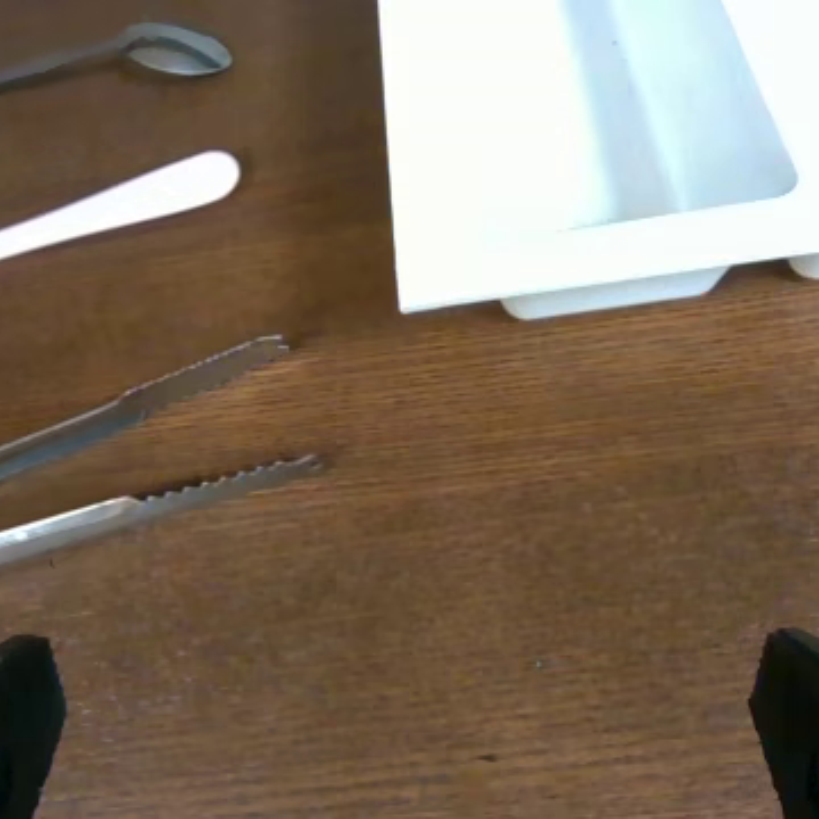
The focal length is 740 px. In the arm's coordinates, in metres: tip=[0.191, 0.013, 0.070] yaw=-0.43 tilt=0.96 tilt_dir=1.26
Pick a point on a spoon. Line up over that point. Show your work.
Spoon: at (169, 48)
Where the gripper would land: (467, 728)
Offset right in the image ≈ -0.110 m
Offset up in the image ≈ 0.247 m
Image right, in the arm's axes = (cos(yaw), sin(yaw)) = (cos(-0.43), sin(-0.43)) = (0.909, -0.417)
Image up, in the arm's axes = (-sin(yaw), cos(yaw)) = (0.417, 0.909)
Move = offset right * image right + offset up * image up = -0.110 * (0.909, -0.417) + 0.247 * (0.417, 0.909) = (0.003, 0.270) m
New position = tip + move = (0.191, 0.013) + (0.003, 0.270) = (0.194, 0.283) m
Length of the move = sqrt(0.003^2 + 0.270^2) = 0.270 m
Lined up to begin with (within 0.02 m)? 0.270 >= 0.02, so no
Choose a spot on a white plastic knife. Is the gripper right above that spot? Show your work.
White plastic knife: at (185, 185)
Where the gripper would land: (467, 728)
Offset right in the image ≈ -0.093 m
Offset up in the image ≈ 0.174 m
Image right, in the arm's axes = (cos(yaw), sin(yaw)) = (cos(-0.43), sin(-0.43)) = (0.909, -0.417)
Image up, in the arm's axes = (-sin(yaw), cos(yaw)) = (0.417, 0.909)
Move = offset right * image right + offset up * image up = -0.093 * (0.909, -0.417) + 0.174 * (0.417, 0.909) = (-0.012, 0.197) m
New position = tip + move = (0.191, 0.013) + (-0.012, 0.197) = (0.179, 0.210) m
Length of the move = sqrt((-0.012)^2 + 0.197^2) = 0.197 m
Lined up (within 0.02 m)? 0.197 >= 0.02, so no
